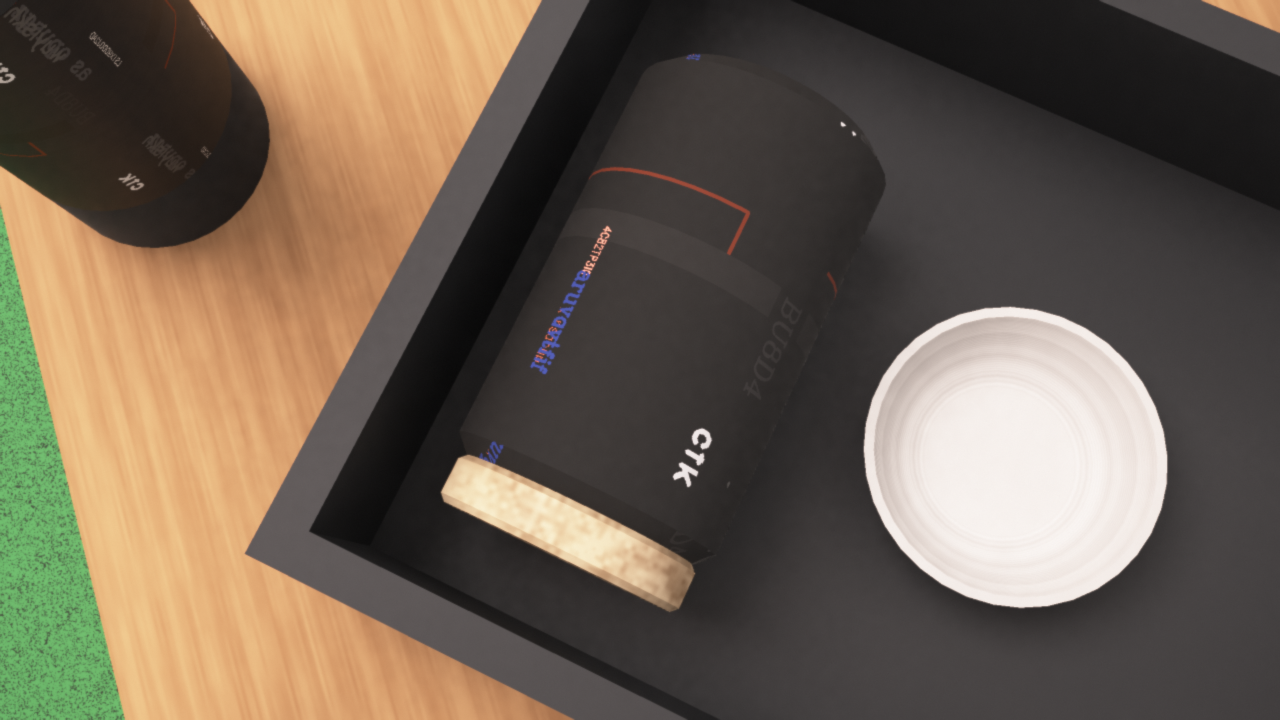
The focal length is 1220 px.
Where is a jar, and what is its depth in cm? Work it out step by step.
Location: (669, 324)
Edge pixels: (556, 557), (791, 78)
Apparent size = √((791 − 556)² + (557 − 78)²) = 534 px
Physical size ≈ 14.7 cm
Distance = focal length × physical size / apparent size = 1220 × 14.7 / 534 = 33.6 cm
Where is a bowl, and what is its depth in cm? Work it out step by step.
Location: (1015, 457)
Edge pixels: (906, 348), (1125, 566)
Apparent size = √((1125 − 906)² + (566 − 348)²) = 309 px
Physical size ≈ 9.3 cm
Distance = focal length × physical size / apparent size = 1220 × 9.3 / 309 = 36.7 cm
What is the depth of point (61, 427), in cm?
41.1
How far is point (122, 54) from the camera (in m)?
0.321
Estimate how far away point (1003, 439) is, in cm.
39.9
